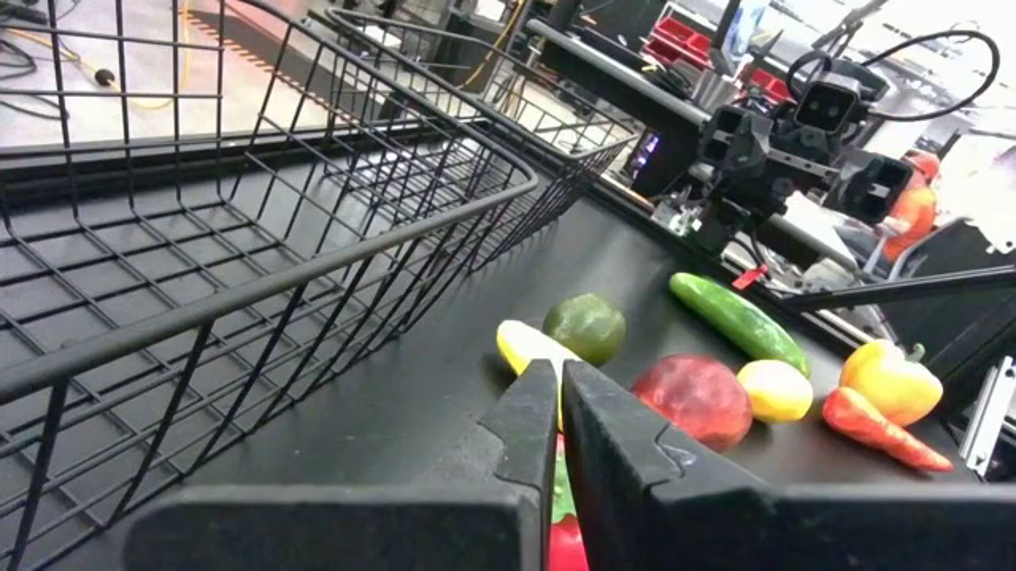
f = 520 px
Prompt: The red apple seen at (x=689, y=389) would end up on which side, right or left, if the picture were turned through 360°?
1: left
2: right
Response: 2: right

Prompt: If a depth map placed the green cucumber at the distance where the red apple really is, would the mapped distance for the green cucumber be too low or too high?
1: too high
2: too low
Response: 2: too low

